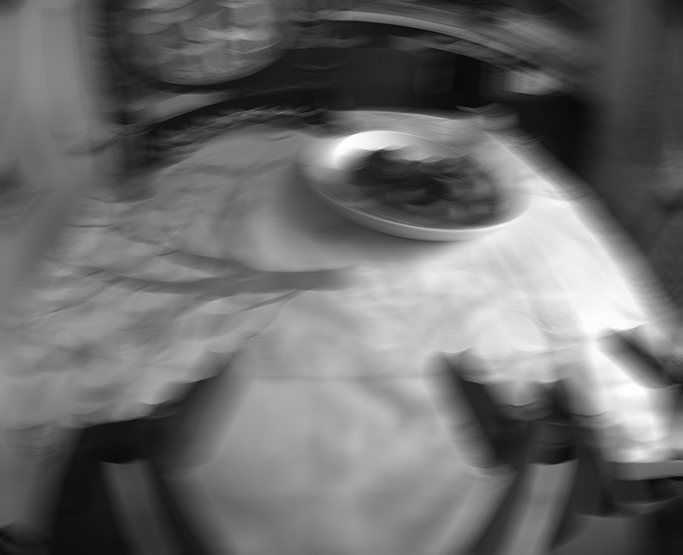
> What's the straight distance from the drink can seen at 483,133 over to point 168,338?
53.4 cm
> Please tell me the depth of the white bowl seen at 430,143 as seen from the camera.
40.3 cm
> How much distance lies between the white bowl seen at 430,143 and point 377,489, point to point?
45.2 cm
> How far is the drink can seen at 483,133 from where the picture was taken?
40.2 cm
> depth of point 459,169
32.3 cm
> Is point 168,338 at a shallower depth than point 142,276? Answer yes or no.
yes
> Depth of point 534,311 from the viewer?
22.3 cm
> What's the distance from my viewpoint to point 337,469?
14.4 cm
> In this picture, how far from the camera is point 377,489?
13.5 cm
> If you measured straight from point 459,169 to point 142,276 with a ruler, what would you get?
39.5 cm
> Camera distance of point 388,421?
16.7 cm
